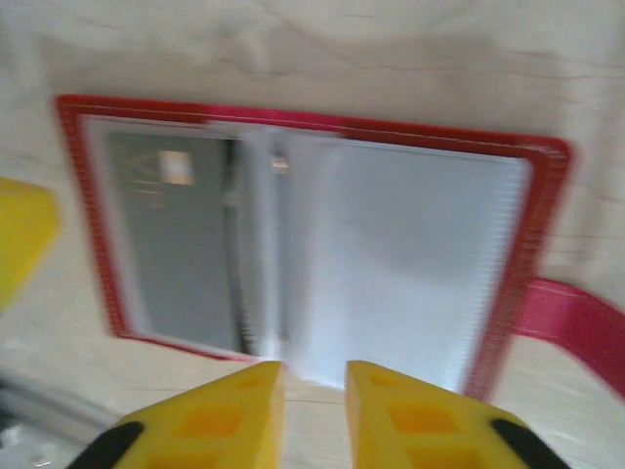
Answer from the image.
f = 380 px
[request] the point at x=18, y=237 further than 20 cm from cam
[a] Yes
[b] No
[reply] [b] No
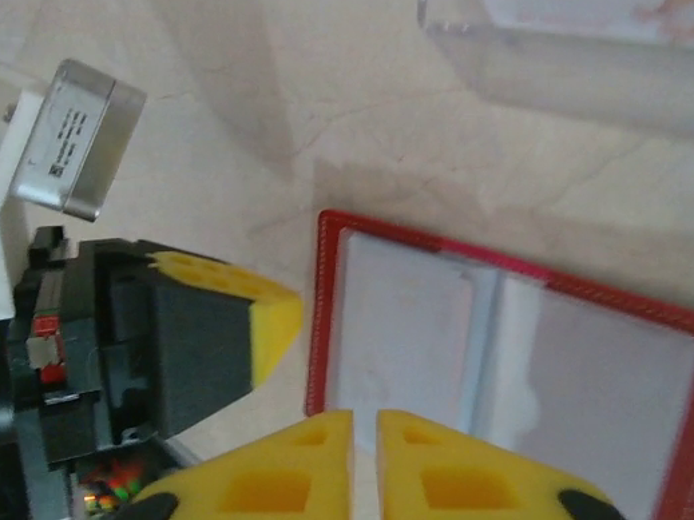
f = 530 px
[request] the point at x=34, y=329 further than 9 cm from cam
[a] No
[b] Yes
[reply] [b] Yes
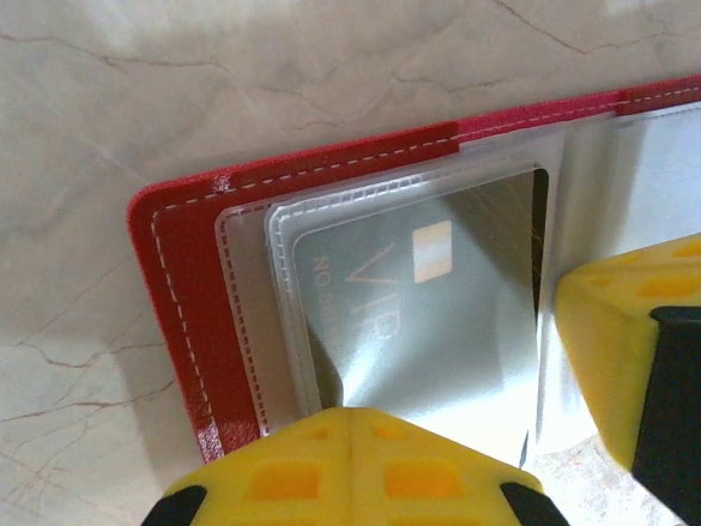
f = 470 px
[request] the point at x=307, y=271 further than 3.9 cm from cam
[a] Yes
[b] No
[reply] [a] Yes
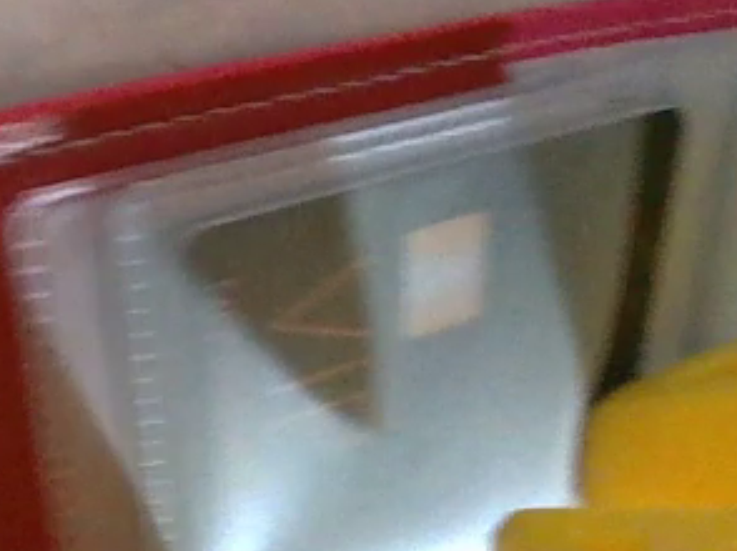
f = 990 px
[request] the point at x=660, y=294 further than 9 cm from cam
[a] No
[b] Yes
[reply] [b] Yes
